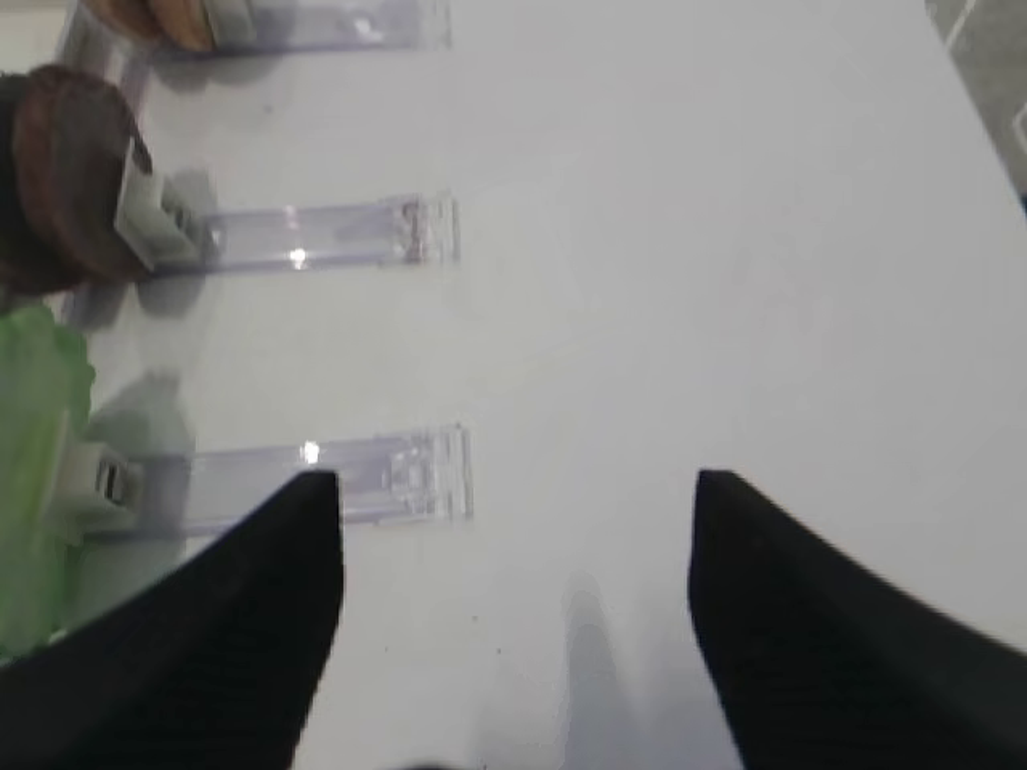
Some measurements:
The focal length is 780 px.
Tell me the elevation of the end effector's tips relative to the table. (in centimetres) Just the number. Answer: 17.8
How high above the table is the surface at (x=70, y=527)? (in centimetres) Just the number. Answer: 2.3
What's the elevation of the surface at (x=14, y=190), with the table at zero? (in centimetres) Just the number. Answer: 7.0
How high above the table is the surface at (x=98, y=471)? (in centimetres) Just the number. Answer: 3.9
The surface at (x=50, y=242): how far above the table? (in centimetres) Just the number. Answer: 6.3
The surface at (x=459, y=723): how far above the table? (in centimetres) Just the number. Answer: 0.0
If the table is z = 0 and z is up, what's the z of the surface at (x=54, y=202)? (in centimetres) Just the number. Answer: 7.8
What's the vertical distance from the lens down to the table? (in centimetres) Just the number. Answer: 29.8
